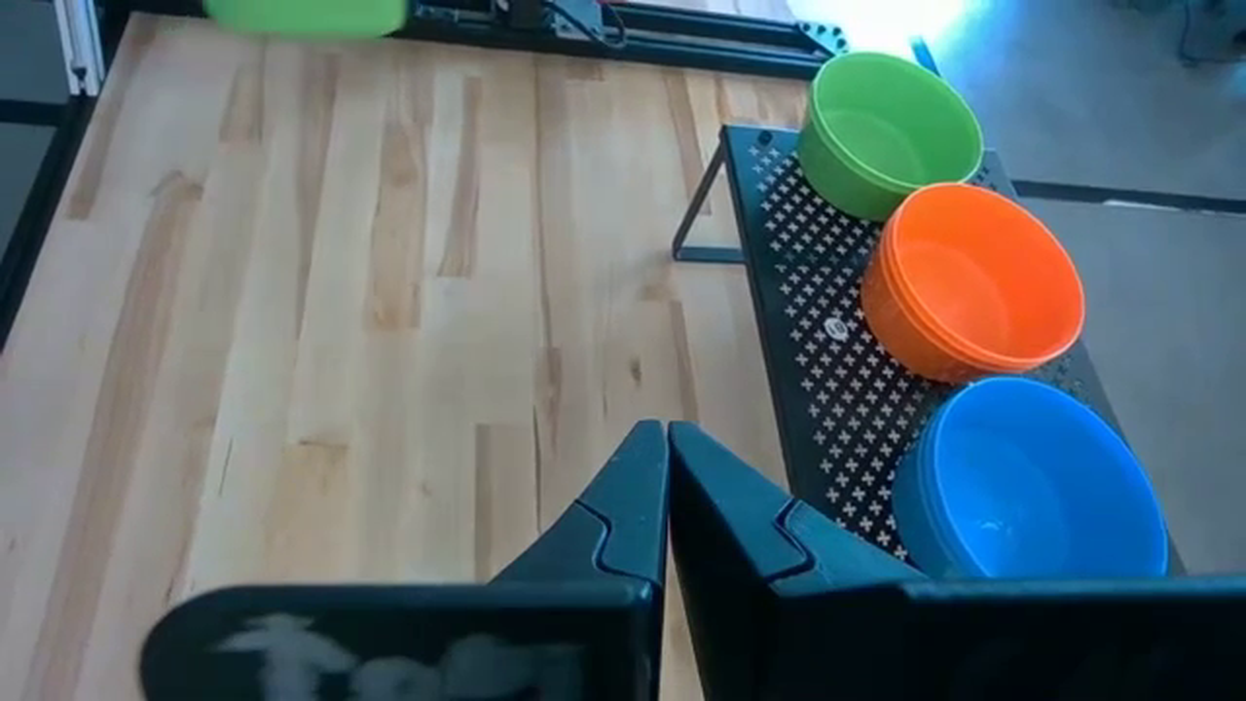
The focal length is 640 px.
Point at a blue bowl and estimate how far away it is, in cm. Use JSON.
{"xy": [1023, 495], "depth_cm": 34.9}
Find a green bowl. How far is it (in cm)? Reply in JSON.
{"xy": [888, 143], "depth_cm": 45.2}
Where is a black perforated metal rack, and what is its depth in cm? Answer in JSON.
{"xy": [853, 407], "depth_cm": 36.7}
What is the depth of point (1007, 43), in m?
2.59
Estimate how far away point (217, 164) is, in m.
0.53
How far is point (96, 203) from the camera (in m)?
0.49
